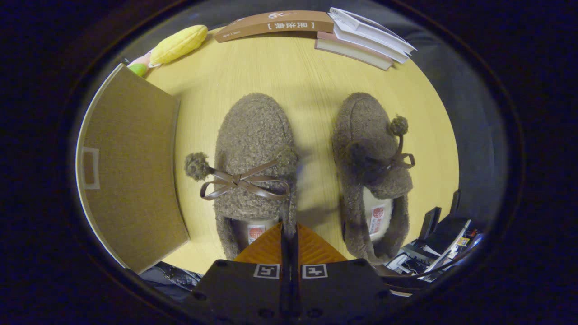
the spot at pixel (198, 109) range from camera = 17.7 cm.
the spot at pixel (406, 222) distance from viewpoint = 12.3 cm.
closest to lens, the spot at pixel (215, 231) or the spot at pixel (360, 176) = The spot at pixel (360, 176).
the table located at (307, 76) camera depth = 19.2 cm.
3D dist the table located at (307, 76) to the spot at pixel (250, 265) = 26.7 cm.
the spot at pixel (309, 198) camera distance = 18.4 cm.
